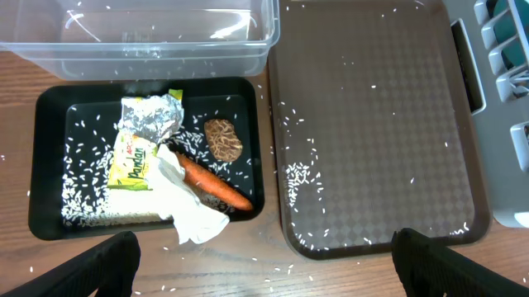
- Which is nearer the gripper, the white tissue or the brown serving tray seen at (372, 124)?
- The white tissue.
- Which is nearer the gripper, the black bin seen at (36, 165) or the wrapper?
- The wrapper.
- If I wanted my jaws lined up with the carrot, how far would I slide sideways? (in inches)
- Left by 2.6 in.
- How far in the gripper's pointing direction does the carrot lie beyond the fingertips? (in inches)
- 8.6 in.
